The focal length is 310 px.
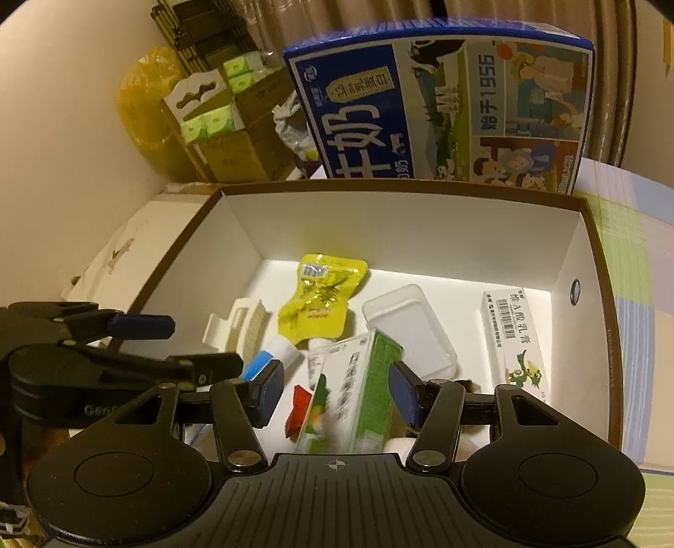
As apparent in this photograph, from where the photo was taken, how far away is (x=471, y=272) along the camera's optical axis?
0.937 feet

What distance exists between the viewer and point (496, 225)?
0.229 m

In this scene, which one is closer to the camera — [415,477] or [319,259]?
[415,477]

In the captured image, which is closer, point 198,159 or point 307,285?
point 307,285

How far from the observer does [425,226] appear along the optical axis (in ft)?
0.854

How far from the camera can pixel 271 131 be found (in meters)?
1.032

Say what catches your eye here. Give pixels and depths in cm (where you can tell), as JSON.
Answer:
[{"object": "clear plastic case", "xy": [408, 329]}, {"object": "white ointment carton", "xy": [516, 332], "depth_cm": 22.7}]

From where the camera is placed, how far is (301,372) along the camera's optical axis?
287 mm

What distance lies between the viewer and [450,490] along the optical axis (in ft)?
0.154

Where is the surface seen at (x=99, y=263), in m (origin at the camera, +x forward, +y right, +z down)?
(1.163, -1.105, -0.126)

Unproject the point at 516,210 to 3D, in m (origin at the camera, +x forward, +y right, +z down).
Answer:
(0.209, 0.139, -0.062)

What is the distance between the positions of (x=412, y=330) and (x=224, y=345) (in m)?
0.181

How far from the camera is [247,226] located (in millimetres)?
346

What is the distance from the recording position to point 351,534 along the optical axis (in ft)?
0.126

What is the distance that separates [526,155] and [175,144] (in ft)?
4.576

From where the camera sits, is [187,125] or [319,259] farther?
[187,125]

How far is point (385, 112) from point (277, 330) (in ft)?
0.784

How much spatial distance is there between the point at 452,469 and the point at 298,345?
0.252 m
